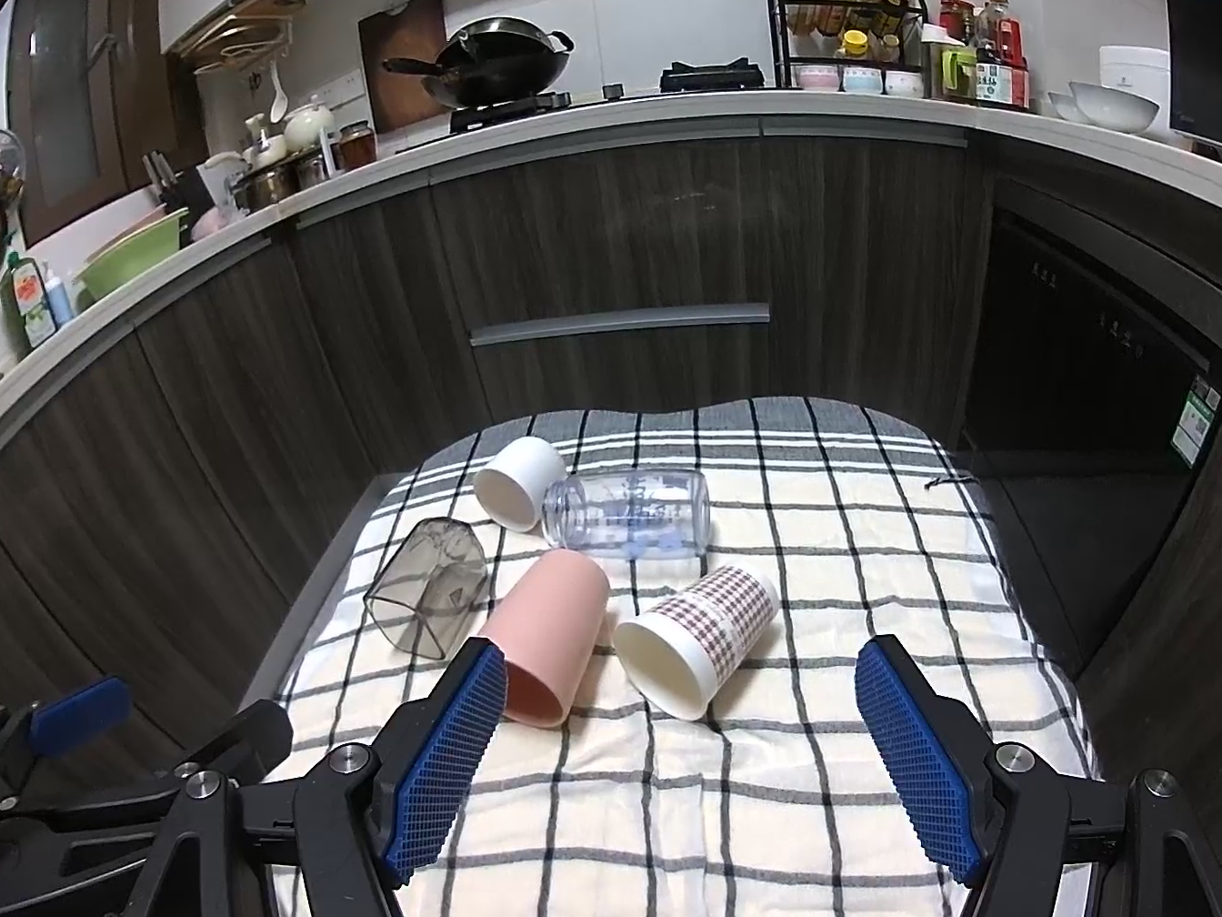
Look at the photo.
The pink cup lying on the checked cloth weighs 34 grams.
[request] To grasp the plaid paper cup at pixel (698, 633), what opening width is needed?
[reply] 6.3 cm
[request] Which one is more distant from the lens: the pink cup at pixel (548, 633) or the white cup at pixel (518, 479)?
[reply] the white cup
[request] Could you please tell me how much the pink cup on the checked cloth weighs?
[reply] The pink cup on the checked cloth weighs 34 grams.
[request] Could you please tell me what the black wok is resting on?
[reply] The black wok is resting on a stove burner on the countertop.
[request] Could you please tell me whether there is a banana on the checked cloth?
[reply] No, there is no banana on the checked cloth.
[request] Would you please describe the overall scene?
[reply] This is a kitchen with dark wood-grain cabinets and a light countertop holding cookware, bottles and bowls. In front of the cabinets, several cups and a clear container lie on their sides on a checked cloth. Black gripper fingers with blue textured pads reach in from the lower part of the view.
